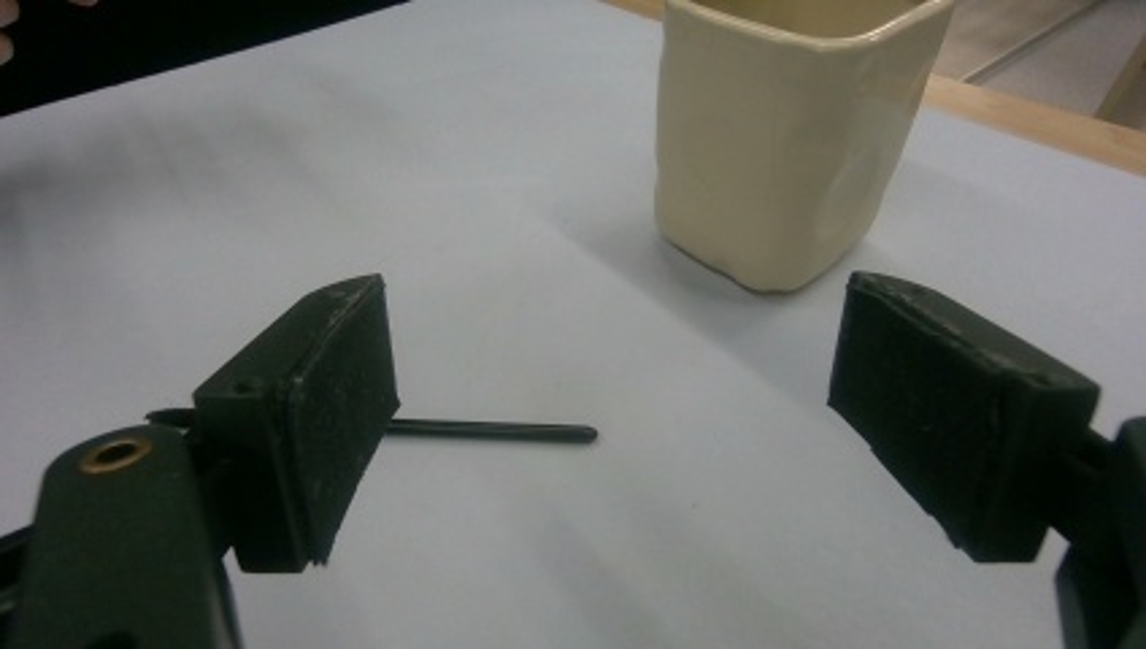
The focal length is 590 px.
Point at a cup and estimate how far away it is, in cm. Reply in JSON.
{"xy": [793, 74], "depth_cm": 18.5}
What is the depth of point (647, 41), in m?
0.461
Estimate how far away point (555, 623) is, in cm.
16.4
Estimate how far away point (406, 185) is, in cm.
33.3
